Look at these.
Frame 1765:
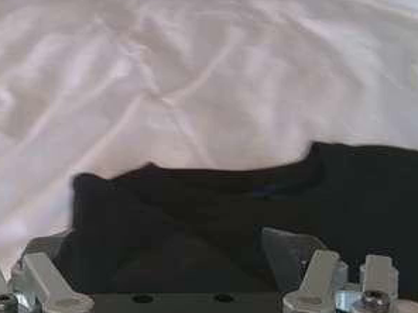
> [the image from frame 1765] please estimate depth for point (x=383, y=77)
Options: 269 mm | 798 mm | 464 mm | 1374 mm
798 mm
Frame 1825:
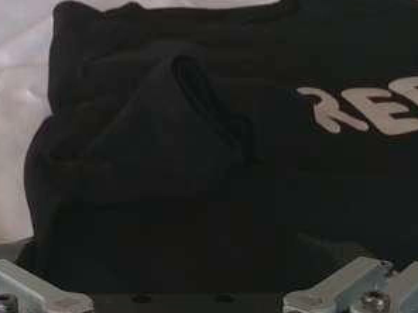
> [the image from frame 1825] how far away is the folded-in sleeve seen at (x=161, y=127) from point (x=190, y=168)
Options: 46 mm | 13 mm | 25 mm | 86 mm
25 mm
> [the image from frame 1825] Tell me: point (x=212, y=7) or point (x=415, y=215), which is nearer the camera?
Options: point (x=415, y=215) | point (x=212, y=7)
point (x=415, y=215)
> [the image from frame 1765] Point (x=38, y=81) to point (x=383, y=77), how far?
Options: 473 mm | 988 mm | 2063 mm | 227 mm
473 mm
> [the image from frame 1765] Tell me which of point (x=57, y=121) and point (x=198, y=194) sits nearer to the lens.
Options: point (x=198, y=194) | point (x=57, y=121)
point (x=198, y=194)
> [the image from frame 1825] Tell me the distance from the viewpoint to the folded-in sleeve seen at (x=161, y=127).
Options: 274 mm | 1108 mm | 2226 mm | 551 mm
274 mm
